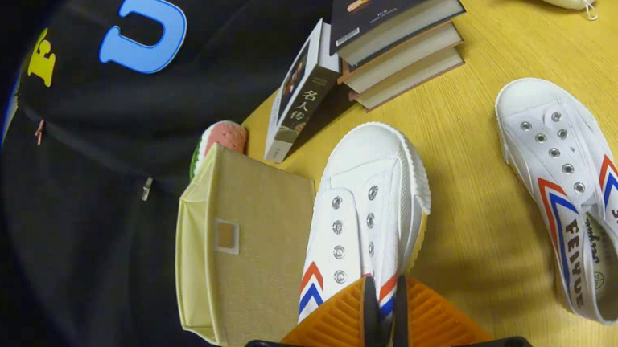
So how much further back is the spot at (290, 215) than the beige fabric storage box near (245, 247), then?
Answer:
73 mm
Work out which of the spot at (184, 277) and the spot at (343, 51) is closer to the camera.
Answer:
the spot at (343, 51)
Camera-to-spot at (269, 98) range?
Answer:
780 mm
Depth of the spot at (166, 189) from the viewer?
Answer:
1169 mm
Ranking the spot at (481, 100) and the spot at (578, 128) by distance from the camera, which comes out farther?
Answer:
the spot at (481, 100)
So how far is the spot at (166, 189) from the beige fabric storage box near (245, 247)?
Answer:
1092 mm
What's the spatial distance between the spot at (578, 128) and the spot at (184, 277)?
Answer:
543 mm
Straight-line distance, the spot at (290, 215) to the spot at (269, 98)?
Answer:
542 mm
